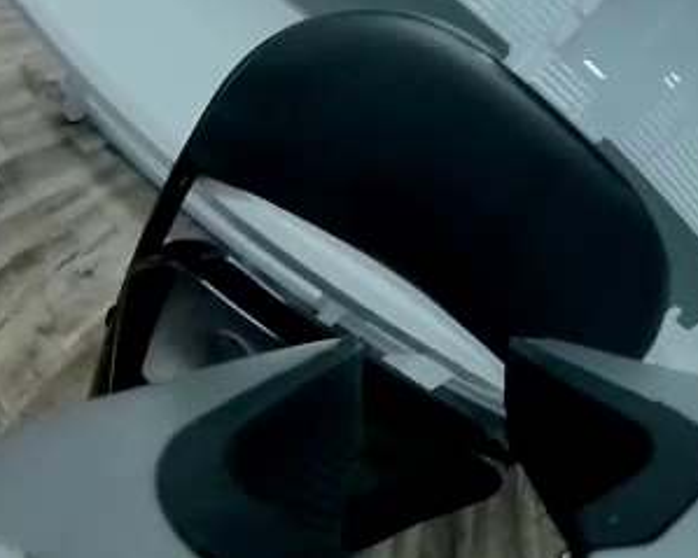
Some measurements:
Question: Tell me if the point at (110,99) is beyond 10 cm from the camera. Return a boolean.
Answer: True

Question: What depth does the camera see the chair at (435,190) at?
Answer: 23.7 cm.

Question: Answer this for the image: the point at (528,283) closer to the camera than the point at (671,38)? Return a boolean.
Answer: True

Question: Any idea how far the chair at (435,190) is from the point at (528,283)?
Answer: The distance is about 10.8 cm.

Question: Give me the direct distance from the point at (540,257) to the point at (671,38).
Answer: It comes to 77.7 cm.

